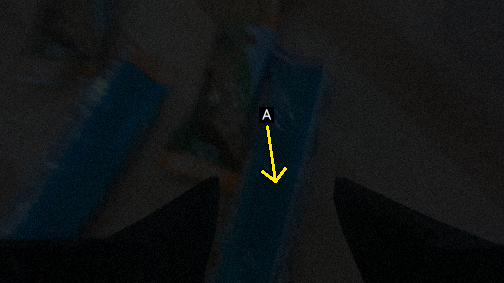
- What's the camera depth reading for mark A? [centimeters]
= 12.4
